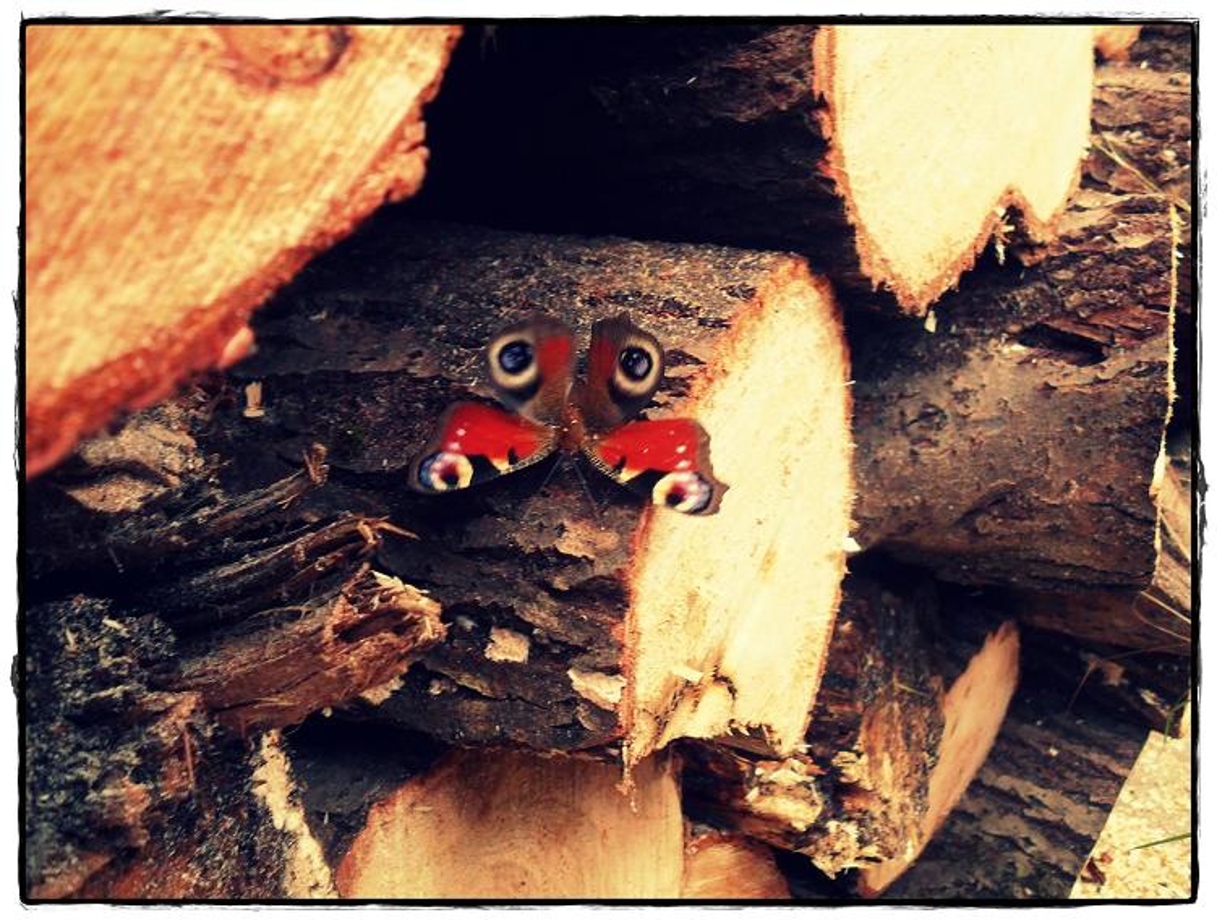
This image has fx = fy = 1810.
distance camera the peacock butterfly
Answer in m. Roughly is fine.
Answer:
0.33 meters or so.
From where this photo was taken, how far away is the spot at pixel (x=209, y=237)? Answer in m. Roughly is fine.
Answer:
It's about 0.27 meters away.
What distance separates the spot at pixel (x=571, y=682) from the camera? Answer in m. Roughly is fine.
Answer:
Depth: 0.32 meters.
What's the distance from my viewpoint to the spot at pixel (x=627, y=319)? Answer in m. Roughly is fine.
Answer:
That's 0.33 meters.
Please report the distance between the lens and the spot at pixel (x=916, y=151). Answer in m. Roughly is fine.
Answer:
I'd estimate 0.37 meters.
How far apart are the peacock butterfly at (x=572, y=417) and the spot at pixel (x=571, y=682) in real space, point to point? Answer in m. Roughly is fine.
Answer:
Somewhere around 0.05 meters.
Calculate the distance from the spot at pixel (x=209, y=237) to the spot at pixel (x=627, y=319). Answer in m. Roughly is fine.
Answer:
They're about 0.09 meters apart.
